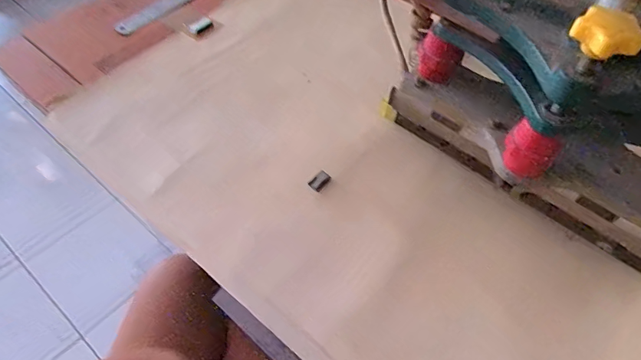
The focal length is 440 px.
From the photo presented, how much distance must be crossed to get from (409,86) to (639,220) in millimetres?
220

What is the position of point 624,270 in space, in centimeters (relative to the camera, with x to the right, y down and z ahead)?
(26.3, 7.9, 38.1)

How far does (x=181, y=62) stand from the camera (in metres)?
0.528

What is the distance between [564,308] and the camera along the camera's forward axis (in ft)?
1.204

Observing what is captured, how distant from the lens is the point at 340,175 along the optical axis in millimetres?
451

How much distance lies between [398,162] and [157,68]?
0.300 metres

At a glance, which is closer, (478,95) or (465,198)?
(478,95)

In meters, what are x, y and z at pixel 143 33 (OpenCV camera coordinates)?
(-0.249, -0.207, 0.621)

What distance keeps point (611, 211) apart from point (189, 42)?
48.6 cm

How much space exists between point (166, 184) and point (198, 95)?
0.145 m

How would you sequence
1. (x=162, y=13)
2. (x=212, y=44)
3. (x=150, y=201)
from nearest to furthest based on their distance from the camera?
(x=150, y=201) < (x=212, y=44) < (x=162, y=13)

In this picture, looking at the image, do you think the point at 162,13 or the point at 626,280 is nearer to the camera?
the point at 626,280

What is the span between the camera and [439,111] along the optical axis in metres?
0.407

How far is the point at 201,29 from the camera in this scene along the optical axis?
583 millimetres

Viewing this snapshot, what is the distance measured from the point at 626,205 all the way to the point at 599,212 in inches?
0.74

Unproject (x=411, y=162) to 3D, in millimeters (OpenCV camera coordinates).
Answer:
(93, -18, 449)

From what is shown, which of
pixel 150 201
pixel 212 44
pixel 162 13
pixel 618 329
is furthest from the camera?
pixel 162 13

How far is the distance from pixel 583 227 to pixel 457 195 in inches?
4.21

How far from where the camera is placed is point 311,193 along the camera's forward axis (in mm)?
431

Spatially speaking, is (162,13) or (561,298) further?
(162,13)

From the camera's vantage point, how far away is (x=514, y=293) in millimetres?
378

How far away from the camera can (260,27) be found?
1.937 feet

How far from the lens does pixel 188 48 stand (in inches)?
21.38
